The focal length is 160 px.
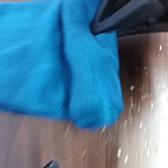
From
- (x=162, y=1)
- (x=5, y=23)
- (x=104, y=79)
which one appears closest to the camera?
(x=162, y=1)

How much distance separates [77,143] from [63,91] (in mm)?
55

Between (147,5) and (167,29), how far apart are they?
0.042 meters

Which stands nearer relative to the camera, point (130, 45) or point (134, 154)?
point (134, 154)

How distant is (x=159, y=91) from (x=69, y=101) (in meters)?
0.098

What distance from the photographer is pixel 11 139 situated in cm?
16.2

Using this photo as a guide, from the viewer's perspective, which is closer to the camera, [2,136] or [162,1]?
[162,1]

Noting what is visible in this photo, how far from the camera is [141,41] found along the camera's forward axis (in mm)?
176

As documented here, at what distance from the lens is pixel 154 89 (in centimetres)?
15.8

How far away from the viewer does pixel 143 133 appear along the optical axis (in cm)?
14.7

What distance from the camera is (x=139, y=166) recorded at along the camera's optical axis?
0.138 m

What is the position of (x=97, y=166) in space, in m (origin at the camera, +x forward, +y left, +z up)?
(0.144, -0.011, -0.084)

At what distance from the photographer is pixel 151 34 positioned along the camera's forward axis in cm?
17.7

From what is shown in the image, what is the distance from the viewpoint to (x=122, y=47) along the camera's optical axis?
176mm

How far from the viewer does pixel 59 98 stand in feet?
0.529

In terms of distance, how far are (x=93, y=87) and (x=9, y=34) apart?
0.489ft

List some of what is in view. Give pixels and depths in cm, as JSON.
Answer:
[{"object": "towel", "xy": [48, 62], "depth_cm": 17.3}]

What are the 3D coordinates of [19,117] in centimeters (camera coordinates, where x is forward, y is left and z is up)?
(16.8, 7.5, -3.7)
